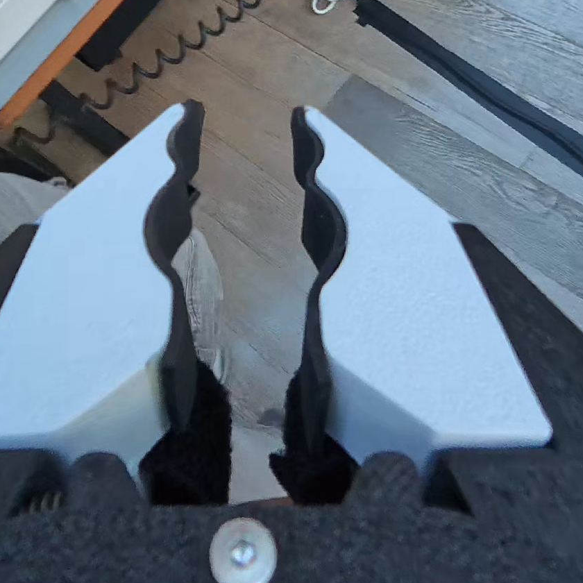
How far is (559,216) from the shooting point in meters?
1.191

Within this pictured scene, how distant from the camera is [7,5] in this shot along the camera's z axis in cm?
59.9

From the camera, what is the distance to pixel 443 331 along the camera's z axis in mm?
80

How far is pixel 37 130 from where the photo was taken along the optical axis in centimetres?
149.8

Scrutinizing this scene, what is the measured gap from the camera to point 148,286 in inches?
3.26

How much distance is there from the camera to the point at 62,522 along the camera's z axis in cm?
5.6

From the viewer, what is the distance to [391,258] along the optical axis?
89 millimetres

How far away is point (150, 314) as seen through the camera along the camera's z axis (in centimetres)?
7.9
